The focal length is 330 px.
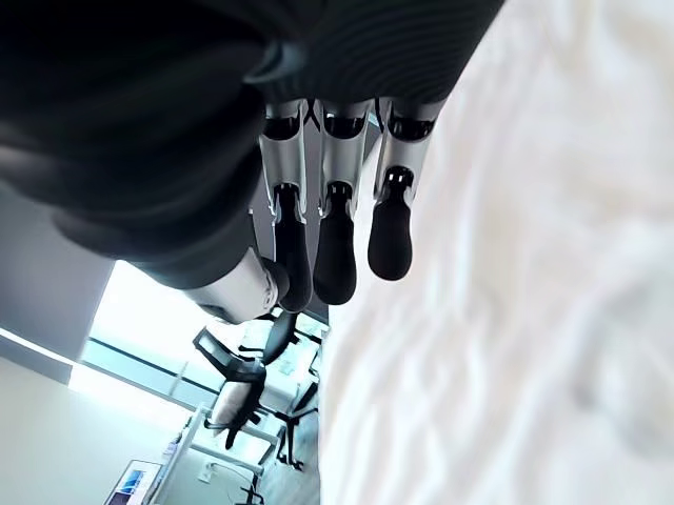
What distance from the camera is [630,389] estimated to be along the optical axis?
155mm

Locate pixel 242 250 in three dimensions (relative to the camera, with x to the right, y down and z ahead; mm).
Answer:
(-25, -6, 105)

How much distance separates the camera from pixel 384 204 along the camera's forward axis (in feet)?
0.478

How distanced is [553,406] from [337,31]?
0.704 feet

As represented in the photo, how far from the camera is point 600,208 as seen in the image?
0.200 metres

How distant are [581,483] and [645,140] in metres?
0.190

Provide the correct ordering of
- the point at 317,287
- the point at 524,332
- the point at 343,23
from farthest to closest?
the point at 524,332
the point at 317,287
the point at 343,23

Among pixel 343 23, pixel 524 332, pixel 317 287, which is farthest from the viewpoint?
pixel 524 332

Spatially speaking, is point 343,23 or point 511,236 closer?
point 343,23

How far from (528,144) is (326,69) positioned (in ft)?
0.907

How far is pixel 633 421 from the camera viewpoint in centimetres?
14.9

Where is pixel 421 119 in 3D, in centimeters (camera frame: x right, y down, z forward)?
(3.6, -5.4, 12.0)

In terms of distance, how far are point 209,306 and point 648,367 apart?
19.5 centimetres

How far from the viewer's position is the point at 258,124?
72 millimetres

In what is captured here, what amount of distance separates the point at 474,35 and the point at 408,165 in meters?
0.065

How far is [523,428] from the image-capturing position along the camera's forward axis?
19.8 cm

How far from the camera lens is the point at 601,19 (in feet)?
0.815

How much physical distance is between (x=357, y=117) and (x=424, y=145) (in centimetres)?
2.9

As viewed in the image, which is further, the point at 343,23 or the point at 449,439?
the point at 449,439

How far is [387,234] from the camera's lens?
145 millimetres

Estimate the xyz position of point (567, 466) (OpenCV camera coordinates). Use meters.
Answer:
(0.125, 0.101, 0.169)

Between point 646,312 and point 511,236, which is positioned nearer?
point 646,312

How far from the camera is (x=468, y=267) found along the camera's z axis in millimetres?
293
